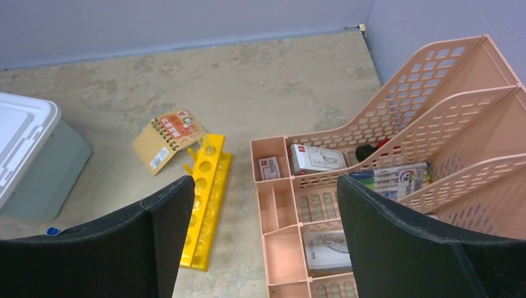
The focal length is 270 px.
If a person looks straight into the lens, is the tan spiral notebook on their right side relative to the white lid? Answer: no
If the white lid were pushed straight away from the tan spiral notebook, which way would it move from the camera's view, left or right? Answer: left
